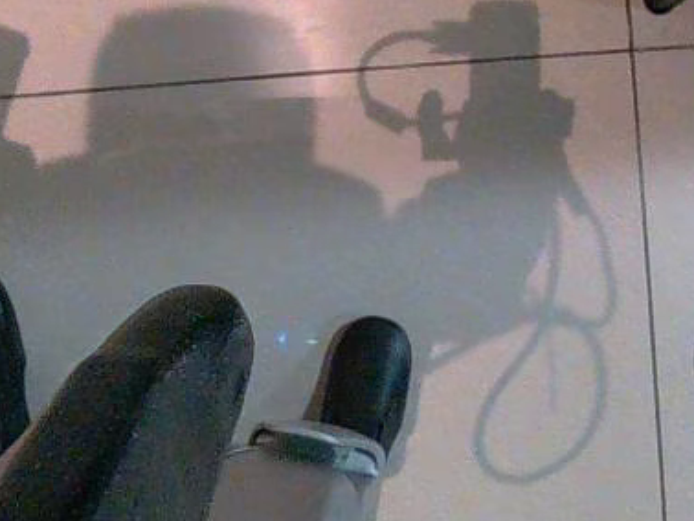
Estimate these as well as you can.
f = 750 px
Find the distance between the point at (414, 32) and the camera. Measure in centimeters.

Looks like 63.9 cm.

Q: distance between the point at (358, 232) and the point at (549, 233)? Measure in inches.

Roughly 6.6 in.

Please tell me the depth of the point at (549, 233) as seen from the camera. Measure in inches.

It's roughly 25.0 in from the lens.

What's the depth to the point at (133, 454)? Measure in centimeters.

Maybe 6.8 cm.

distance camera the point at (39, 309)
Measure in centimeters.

66.8 cm from the camera.

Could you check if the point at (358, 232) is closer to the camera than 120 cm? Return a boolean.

True

